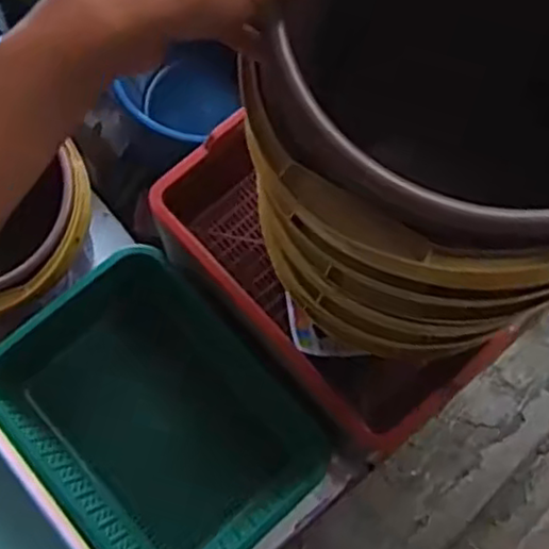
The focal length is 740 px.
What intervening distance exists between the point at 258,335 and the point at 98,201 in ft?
1.438

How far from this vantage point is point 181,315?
2.822ft

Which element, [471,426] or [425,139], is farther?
[471,426]

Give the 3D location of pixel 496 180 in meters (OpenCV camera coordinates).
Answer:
(0.220, -0.094, 0.746)

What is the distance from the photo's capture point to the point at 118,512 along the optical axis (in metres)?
0.841

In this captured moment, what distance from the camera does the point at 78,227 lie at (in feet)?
2.845

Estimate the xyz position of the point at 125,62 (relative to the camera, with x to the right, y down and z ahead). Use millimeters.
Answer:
(-66, -94, 325)

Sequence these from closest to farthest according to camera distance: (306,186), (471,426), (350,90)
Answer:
(306,186), (350,90), (471,426)

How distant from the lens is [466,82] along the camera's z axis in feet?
2.419

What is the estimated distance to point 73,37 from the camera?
0.299 metres

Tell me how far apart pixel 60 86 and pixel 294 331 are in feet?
1.992

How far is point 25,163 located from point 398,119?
0.511 metres

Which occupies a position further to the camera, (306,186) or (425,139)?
(425,139)

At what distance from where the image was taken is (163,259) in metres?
0.856

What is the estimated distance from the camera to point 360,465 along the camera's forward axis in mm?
1080

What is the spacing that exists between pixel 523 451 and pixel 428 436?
19.7cm

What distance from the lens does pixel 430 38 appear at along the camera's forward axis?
0.734 metres

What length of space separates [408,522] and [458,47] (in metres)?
1.027

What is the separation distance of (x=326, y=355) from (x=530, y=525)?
84.5cm

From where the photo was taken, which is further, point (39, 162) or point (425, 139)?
point (425, 139)

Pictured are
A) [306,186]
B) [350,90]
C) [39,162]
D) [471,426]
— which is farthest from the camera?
[471,426]

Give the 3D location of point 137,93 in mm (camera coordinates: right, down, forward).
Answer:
(-204, -270, 1093)

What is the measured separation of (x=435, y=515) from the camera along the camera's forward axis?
4.865 ft
